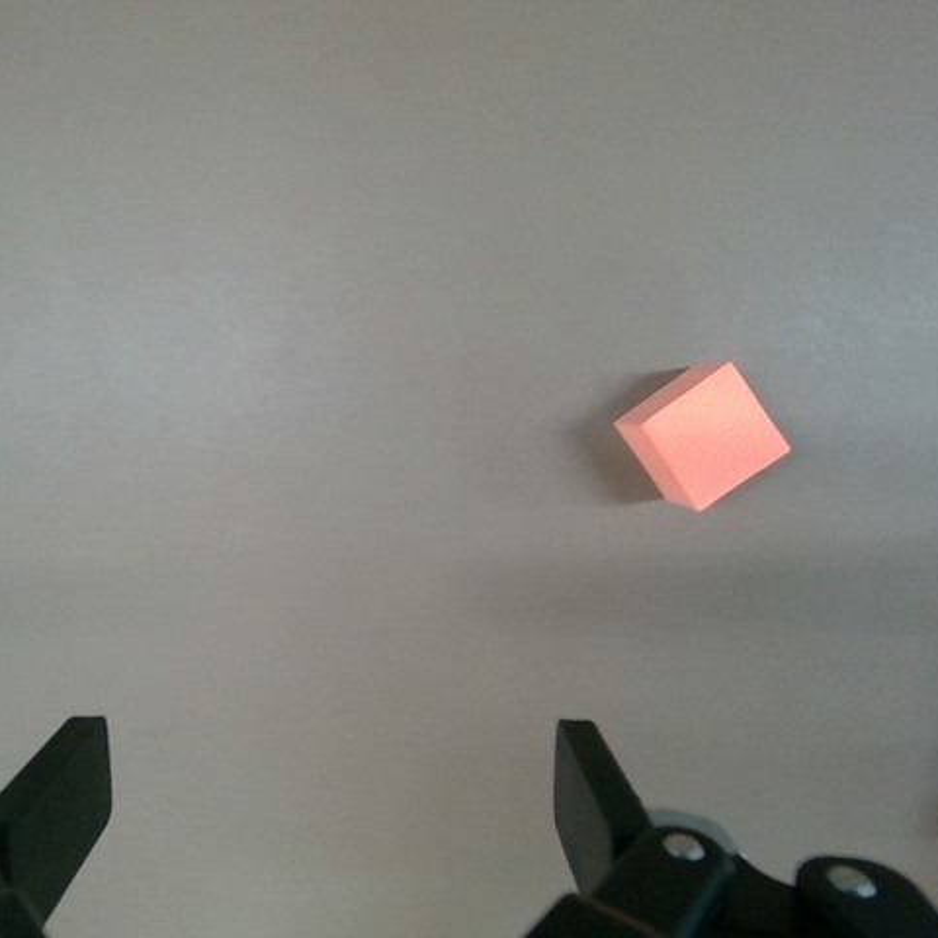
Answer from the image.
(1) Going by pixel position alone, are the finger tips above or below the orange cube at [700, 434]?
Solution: below
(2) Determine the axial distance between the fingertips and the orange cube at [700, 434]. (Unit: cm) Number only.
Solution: 26.3
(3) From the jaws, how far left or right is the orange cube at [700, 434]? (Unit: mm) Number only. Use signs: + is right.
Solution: 189
